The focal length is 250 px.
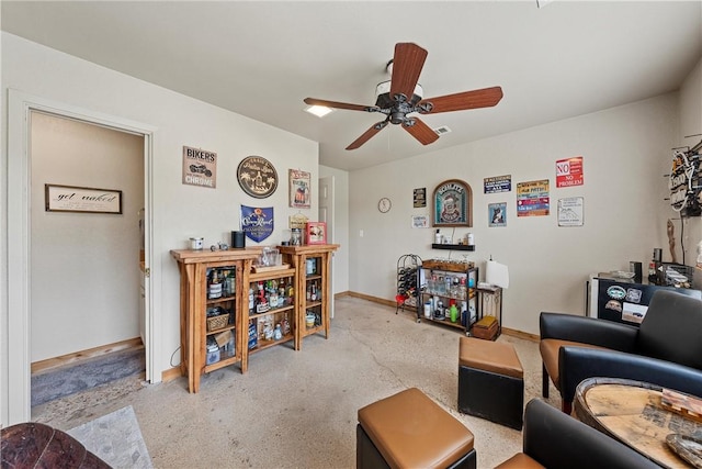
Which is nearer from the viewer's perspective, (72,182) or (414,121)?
(414,121)

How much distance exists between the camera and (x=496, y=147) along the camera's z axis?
3.32 metres

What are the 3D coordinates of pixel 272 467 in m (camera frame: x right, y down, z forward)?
(-0.45, 1.33, 1.44)

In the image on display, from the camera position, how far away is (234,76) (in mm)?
2059

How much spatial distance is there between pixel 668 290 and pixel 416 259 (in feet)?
8.83

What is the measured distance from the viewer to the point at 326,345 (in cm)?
294

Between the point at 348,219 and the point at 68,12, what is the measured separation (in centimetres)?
422

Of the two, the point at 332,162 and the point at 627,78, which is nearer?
the point at 627,78

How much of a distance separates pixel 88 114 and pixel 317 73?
5.83ft

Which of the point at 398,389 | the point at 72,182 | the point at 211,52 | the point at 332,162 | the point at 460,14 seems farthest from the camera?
the point at 332,162

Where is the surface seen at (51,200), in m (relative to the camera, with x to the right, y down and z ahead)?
(-3.00, -0.34, 2.50)

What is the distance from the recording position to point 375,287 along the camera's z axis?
187 inches

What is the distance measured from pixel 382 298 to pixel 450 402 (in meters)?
2.69

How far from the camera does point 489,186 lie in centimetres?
340

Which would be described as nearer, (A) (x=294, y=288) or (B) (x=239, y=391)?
(B) (x=239, y=391)

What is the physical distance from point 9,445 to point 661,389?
7.56 ft

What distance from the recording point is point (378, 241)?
15.4 feet

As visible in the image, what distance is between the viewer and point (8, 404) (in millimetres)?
1648

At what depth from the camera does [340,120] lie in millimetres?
2822

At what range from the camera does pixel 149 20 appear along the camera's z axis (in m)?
1.52

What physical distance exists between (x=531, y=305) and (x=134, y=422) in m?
4.02

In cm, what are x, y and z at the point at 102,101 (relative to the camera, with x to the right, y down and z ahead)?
(-196, -105, 197)

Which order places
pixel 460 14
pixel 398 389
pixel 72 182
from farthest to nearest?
pixel 72 182
pixel 398 389
pixel 460 14
